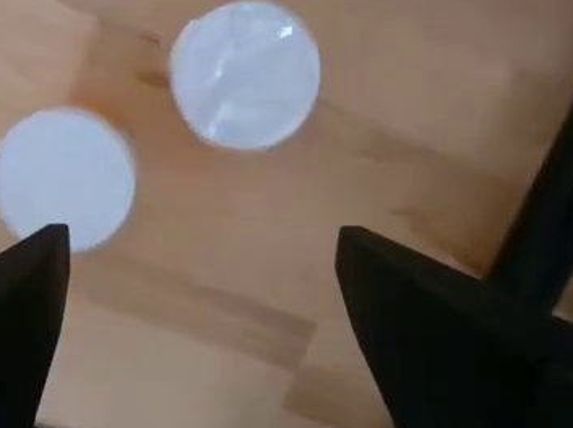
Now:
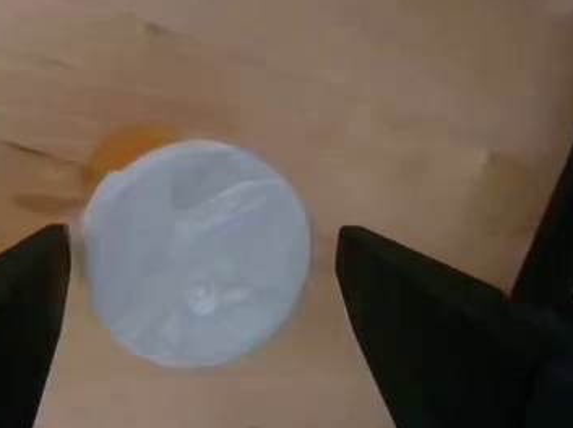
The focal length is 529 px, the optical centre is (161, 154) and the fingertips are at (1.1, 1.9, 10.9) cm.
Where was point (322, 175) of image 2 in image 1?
[367, 75]
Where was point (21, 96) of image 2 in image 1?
out of view
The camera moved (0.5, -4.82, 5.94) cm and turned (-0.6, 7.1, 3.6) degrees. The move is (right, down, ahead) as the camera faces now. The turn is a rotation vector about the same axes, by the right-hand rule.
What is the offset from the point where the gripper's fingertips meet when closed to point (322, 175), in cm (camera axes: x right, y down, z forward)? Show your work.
In image 1: (367, 75)
Lens distortion: small
With the camera's turn undone = (367, 75) rotated by (0.6, -7.1, -3.6) degrees = (290, 62)
Parallax in y = 62 - 175 = -113 px
Pixels from centre = 62 - 154 = -92 px
Depth = (focal length × move down - pixels from centre × move ahead) / parallax = (529 × (-4.82) - (-92) × 5.94) / (-113) = (-2549.78 - (-546.48)) / (-113) = -2003.3 / (-113) = 17.7 cm
Right of the camera = (x - centre x) × depth / focal length = (322 - 161) × 17.7 / 529 = 5.4 cm
Down from the camera = (y - centre y) × depth / focal length = (175 - 154) × 17.7 / 529 = 0.7 cm
From the fingertips = (right, down, depth) - fingertips = (5.4, 0.7, 17.7) - (1.1, 1.9, 10.9) = (4.3, -1.2, 6.8) cm
Would closing now pinch that exact spot? no
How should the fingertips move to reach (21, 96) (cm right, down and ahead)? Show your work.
In image 1: out of view, so can't triangulate
Depth by eye ≈ 15.4 cm
Right of the camera = (x - centre x) × depth / focal length = (21 - 161) × 15.4 / 529 = -4.1 cm
Down from the camera = (y - centre y) × depth / focal length = (96 - 154) × 15.4 / 529 = -1.7 cm
From the fingertips = (right, down, depth) - fingertips = (-4.1, -1.7, 15.4) - (1.1, 1.9, 10.9) = (-5.2, -3.6, 4.5) cm
Would closing now pinch that exact spot? no
